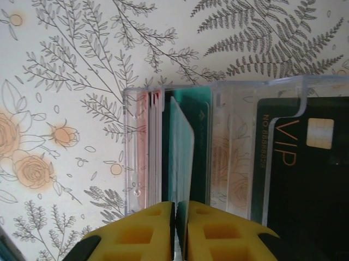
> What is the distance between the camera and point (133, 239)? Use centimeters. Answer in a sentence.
From where the picture was taken, point (133, 239) is about 7.1 cm away.
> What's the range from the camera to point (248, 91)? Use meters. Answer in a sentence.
Point (248, 91) appears at a camera distance of 0.167 m.
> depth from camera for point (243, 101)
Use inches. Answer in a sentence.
The estimated depth of point (243, 101) from the camera is 6.5 in.
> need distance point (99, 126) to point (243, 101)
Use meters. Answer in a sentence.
Between point (99, 126) and point (243, 101), the distance is 0.114 m.
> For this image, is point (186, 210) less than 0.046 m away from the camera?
no
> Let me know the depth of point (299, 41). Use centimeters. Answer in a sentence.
Point (299, 41) lies at roughly 16.5 cm from the camera.
